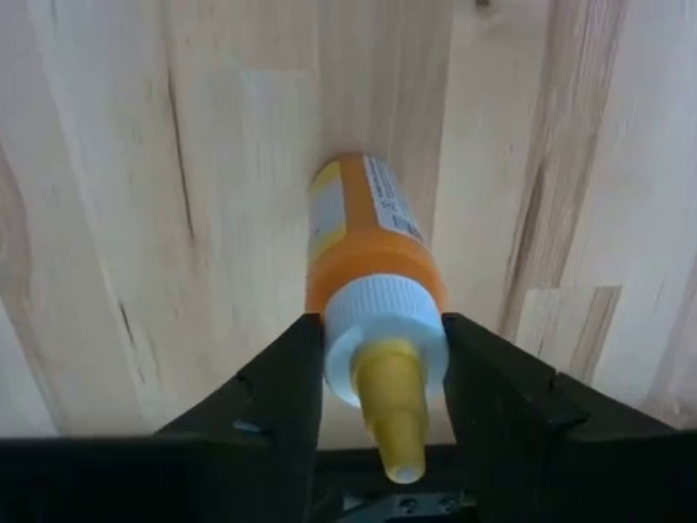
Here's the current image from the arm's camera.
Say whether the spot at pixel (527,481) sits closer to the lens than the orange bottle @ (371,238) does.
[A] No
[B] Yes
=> B
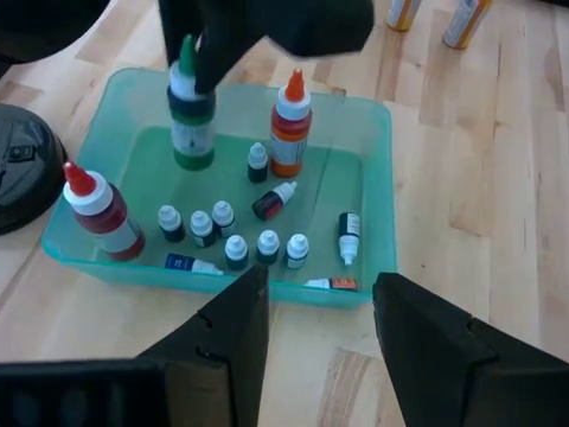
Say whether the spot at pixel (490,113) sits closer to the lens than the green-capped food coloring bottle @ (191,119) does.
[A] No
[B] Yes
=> A
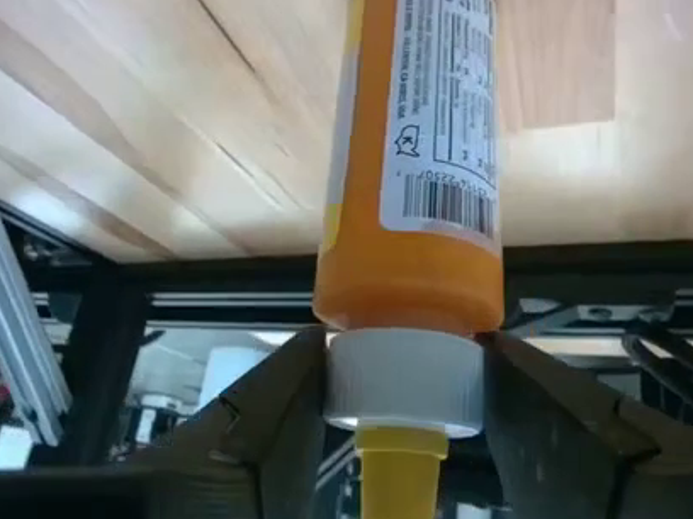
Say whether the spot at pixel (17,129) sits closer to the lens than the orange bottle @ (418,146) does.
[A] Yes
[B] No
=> B
